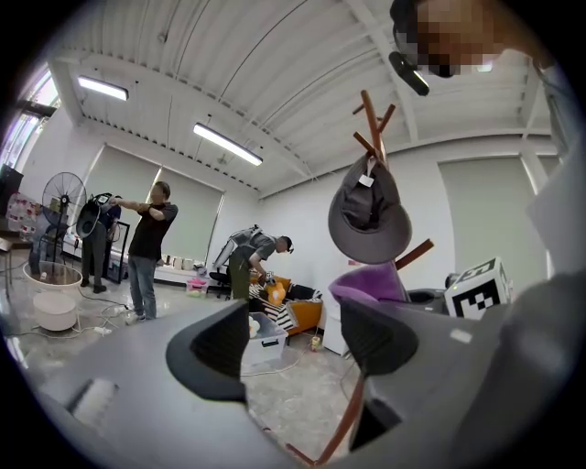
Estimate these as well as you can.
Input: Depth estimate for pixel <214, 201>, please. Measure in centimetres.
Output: 314.2 cm.
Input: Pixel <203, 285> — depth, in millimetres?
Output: Looks like 2174 mm.
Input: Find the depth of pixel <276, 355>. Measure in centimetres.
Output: Estimated at 108.4 cm.
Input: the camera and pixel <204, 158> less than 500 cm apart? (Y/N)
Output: Y
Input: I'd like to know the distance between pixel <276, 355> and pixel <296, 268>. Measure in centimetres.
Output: Close to 142.7 cm.
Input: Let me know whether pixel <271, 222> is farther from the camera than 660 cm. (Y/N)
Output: N
